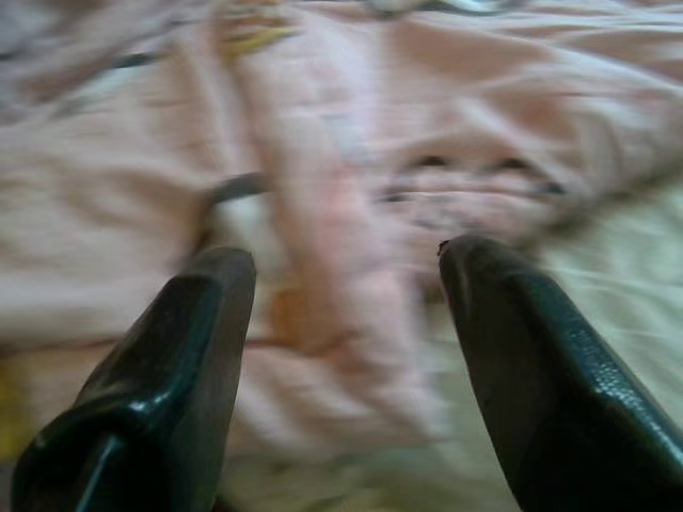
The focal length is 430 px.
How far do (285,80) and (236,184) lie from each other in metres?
0.07

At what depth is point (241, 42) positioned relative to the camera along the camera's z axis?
24.1 cm

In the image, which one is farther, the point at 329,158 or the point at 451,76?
the point at 451,76

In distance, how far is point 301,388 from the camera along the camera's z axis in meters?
0.17

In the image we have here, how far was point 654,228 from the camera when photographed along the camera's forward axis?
241mm

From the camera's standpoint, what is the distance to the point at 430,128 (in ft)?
0.75

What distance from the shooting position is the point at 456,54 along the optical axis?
0.870 ft

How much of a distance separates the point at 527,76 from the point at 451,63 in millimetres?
47

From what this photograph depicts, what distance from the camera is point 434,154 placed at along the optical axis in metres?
0.22

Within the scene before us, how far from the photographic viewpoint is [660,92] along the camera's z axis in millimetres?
239

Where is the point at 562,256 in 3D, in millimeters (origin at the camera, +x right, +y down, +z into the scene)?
(125, 3, 232)

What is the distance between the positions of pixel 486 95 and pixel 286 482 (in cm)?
22.9

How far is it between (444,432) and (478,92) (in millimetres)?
181

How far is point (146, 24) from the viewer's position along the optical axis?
314mm

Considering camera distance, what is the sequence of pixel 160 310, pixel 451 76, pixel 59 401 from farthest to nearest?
pixel 451 76, pixel 59 401, pixel 160 310

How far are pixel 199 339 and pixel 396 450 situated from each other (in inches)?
6.19

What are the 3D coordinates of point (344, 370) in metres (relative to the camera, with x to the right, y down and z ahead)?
(0.003, 0.048, 0.169)

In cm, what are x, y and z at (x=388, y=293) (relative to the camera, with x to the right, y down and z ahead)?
(2.2, 1.8, 17.6)

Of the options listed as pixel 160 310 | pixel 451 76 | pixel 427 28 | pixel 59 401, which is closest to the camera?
pixel 160 310

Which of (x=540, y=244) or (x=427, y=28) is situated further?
(x=427, y=28)

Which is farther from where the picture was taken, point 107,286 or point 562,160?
point 562,160

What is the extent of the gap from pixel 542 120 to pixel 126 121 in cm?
22.1

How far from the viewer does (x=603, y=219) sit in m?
0.24
